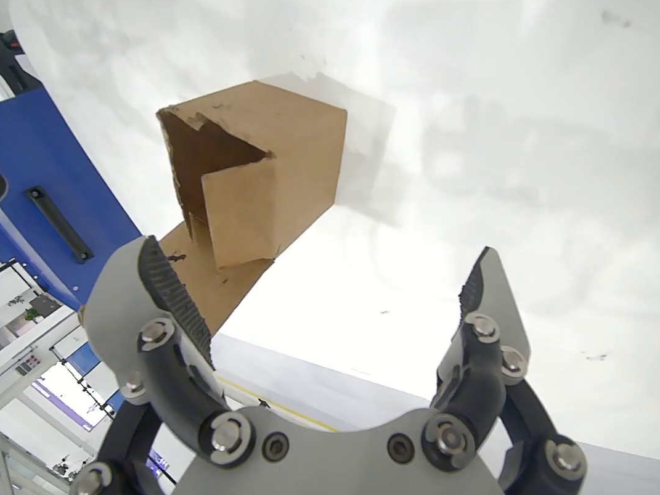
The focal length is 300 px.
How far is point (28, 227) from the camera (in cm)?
43.2
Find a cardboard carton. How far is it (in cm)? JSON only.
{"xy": [228, 240], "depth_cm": 16.6}
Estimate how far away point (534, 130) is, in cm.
15.3
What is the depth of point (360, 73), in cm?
18.0
